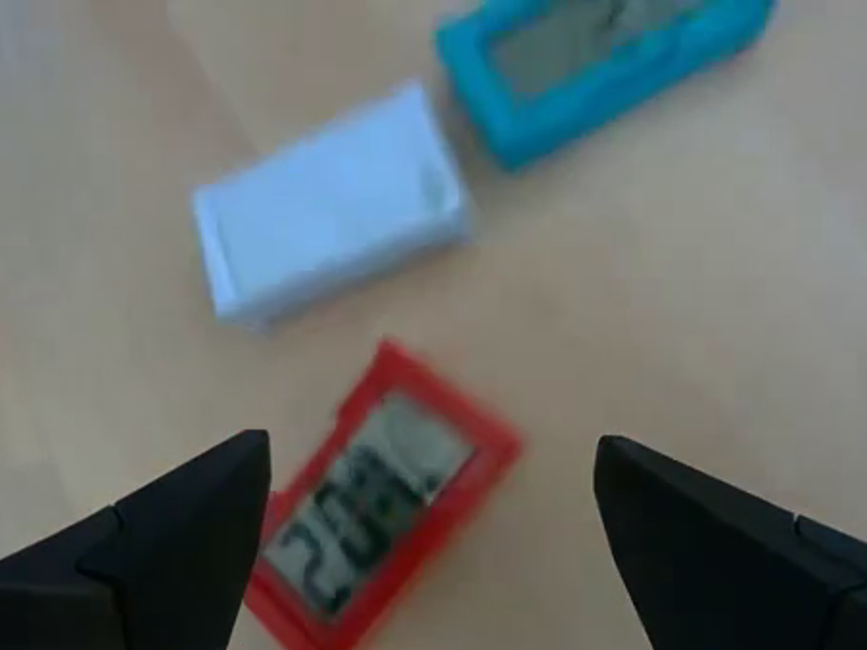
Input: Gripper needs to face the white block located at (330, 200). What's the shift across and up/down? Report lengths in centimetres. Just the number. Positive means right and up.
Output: [-2.0, +4.0]
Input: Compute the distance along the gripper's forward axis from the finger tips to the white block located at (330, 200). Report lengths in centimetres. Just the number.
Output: 4.7
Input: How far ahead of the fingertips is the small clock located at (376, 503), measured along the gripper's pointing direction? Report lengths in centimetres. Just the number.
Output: 1.2
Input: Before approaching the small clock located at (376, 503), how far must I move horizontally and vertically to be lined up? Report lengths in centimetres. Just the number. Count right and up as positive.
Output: [-0.9, -1.7]
